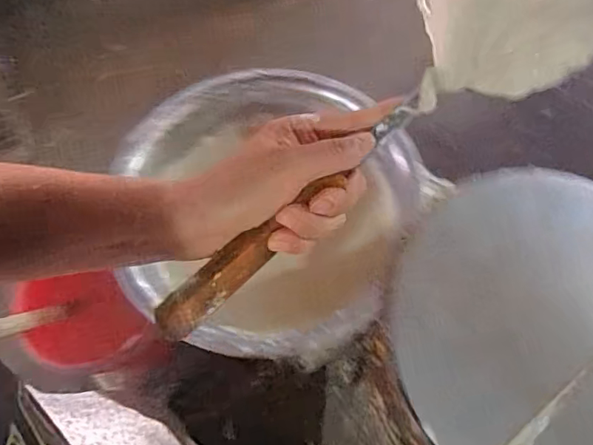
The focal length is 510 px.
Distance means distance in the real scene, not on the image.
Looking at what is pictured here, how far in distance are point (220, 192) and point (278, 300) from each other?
21.90 inches

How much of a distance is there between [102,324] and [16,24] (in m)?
1.646

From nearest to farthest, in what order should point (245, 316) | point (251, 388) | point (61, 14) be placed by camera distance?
point (245, 316), point (251, 388), point (61, 14)

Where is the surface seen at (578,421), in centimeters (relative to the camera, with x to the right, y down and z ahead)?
(28.8, 20.3, 50.0)

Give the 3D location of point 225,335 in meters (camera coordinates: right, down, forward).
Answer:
(-0.093, 0.150, 0.705)

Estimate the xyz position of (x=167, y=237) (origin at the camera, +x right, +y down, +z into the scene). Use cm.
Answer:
(-8.1, 0.9, 33.3)

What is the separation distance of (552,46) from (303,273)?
0.592 metres

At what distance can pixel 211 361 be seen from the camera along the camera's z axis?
129.9 centimetres

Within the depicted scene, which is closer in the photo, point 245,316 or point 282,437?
point 245,316

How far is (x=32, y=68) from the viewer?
1.922m

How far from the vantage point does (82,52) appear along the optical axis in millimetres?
2005

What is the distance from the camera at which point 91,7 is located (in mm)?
2118

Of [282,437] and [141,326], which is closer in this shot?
[141,326]

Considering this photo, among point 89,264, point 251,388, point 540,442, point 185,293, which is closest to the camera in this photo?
point 185,293

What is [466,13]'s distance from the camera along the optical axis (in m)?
0.317

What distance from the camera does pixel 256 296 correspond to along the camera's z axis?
33.62 inches

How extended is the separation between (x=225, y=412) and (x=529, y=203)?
99.9 centimetres

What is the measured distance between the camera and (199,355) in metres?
1.299

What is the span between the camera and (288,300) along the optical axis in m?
0.849

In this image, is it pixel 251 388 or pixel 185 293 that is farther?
pixel 251 388

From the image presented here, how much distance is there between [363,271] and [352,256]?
31mm

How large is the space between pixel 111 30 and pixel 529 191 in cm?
194.7

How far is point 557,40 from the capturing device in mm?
324
